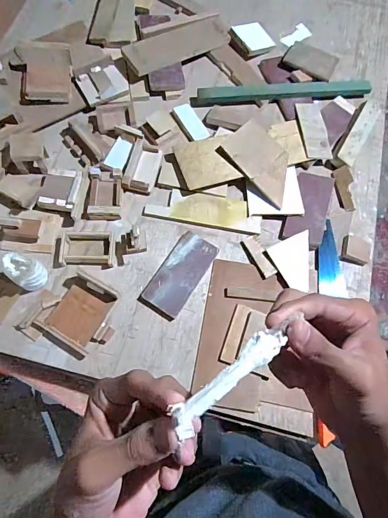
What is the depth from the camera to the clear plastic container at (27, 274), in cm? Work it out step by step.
Opposite edges: (2, 256), (45, 285)
Physical span across the line of sight ~ 10.8 cm
Apparent span = sqrt((45 - 2)**2 + (285 - 256)**2) = 52 px
Focal length ~ 350 px
Depth = focal length * physical span / apparent span = 350 * 10.8 / 52 = 72.7 cm
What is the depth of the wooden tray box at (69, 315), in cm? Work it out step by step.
Opposite edges: (113, 290), (68, 353)
Physical span across the line of sight ~ 16.3 cm
Apparent span = sqrt((113 - 68)**2 + (353 - 290)**2) = 77 px
Depth = focal length * physical span / apparent span = 350 * 16.3 / 77 = 74.1 cm
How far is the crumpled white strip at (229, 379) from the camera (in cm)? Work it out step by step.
Opposite edges: (176, 433), (301, 312)
Physical span across the line of sight ~ 10.6 cm
Apparent span = sqrt((301 - 176)**2 + (433 - 312)**2) = 174 px
Depth = focal length * physical span / apparent span = 350 * 10.6 / 174 = 21.3 cm
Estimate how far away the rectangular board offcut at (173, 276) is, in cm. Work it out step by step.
Opposite edges: (203, 238), (154, 311)
Physical span across the line of sight ~ 19.9 cm
Apparent span = sqrt((203 - 154)**2 + (311 - 238)**2) = 88 px
Depth = focal length * physical span / apparent span = 350 * 19.9 / 88 = 79.1 cm
